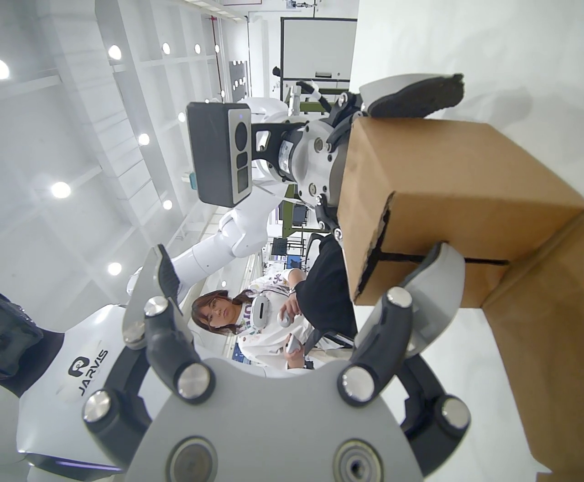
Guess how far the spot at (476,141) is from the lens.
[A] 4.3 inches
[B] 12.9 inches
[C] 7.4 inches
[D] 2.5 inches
[A]
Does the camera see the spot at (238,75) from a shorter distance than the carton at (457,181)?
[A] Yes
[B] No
[B]
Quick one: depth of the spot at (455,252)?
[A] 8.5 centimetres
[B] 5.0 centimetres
[A]
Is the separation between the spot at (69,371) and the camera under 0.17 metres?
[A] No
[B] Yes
[A]
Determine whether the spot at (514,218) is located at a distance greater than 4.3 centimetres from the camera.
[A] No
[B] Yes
[B]
